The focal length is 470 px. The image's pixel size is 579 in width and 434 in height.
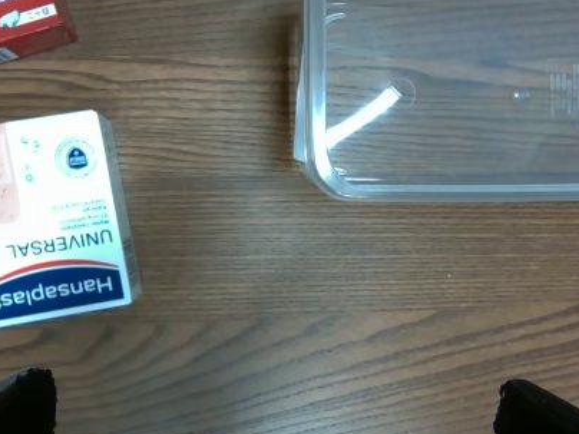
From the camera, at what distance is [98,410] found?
28.3cm

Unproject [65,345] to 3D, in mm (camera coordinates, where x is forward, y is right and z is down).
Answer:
(279, -138, 80)

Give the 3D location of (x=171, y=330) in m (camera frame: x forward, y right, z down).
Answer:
(0.288, -0.074, 0.071)

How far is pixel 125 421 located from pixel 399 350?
0.18 meters

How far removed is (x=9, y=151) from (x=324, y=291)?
19.9 cm

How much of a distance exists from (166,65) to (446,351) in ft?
0.85

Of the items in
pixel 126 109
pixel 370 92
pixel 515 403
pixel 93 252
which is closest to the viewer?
pixel 515 403

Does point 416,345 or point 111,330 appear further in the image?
point 416,345

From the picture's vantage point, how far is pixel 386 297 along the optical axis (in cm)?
30.7

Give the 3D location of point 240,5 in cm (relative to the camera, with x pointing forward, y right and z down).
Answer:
(28.7, -3.0, -12.9)

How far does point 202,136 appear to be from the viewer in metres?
0.29

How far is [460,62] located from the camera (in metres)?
0.31

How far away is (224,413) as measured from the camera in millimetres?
294

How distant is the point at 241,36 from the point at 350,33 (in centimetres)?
6.8

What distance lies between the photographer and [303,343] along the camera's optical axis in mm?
300

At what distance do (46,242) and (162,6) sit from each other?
15.5cm

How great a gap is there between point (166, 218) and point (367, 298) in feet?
0.45

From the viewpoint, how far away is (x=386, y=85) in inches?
11.86

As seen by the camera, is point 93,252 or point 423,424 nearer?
point 93,252

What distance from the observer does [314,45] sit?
0.665ft

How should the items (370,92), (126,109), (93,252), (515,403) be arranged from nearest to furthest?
(515,403)
(93,252)
(126,109)
(370,92)

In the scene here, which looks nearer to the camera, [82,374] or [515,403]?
[515,403]

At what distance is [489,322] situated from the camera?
31.8 centimetres
